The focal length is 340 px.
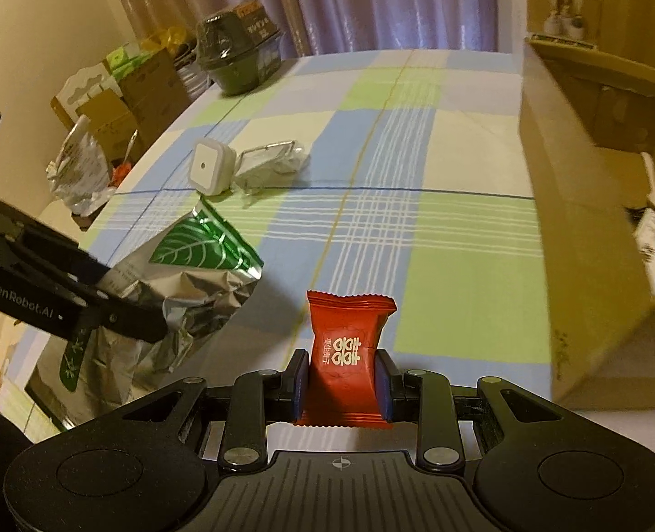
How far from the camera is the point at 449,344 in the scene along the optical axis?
0.745 feet

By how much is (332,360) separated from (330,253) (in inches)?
6.75

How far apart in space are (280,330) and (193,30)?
1.783m

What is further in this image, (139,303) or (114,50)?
(114,50)

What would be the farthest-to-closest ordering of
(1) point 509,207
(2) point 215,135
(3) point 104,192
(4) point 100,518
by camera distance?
1. (3) point 104,192
2. (2) point 215,135
3. (1) point 509,207
4. (4) point 100,518

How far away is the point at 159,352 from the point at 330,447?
12.4cm

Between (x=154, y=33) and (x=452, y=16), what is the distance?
151.5cm

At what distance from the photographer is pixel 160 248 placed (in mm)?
204

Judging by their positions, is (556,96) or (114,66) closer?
(556,96)

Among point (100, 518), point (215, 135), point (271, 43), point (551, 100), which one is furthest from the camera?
point (271, 43)

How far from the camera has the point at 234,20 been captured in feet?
1.598

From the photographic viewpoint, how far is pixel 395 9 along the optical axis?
115.9 centimetres

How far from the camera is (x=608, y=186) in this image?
0.389 ft

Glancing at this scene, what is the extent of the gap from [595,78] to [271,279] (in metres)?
0.418

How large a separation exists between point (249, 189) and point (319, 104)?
21.7cm

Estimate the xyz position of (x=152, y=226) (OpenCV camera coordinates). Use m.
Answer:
(-0.226, -0.052, 0.401)

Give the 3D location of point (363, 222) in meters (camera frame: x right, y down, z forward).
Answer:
(0.034, -0.041, 0.319)

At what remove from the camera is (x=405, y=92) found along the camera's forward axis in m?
0.470

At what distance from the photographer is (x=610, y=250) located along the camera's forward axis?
11.8 cm

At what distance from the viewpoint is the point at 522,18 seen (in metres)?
0.372

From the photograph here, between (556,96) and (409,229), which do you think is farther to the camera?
(409,229)

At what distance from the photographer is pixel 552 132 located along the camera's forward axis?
0.207 m

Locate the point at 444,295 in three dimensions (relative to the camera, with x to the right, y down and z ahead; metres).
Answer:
(0.090, 0.022, 0.252)
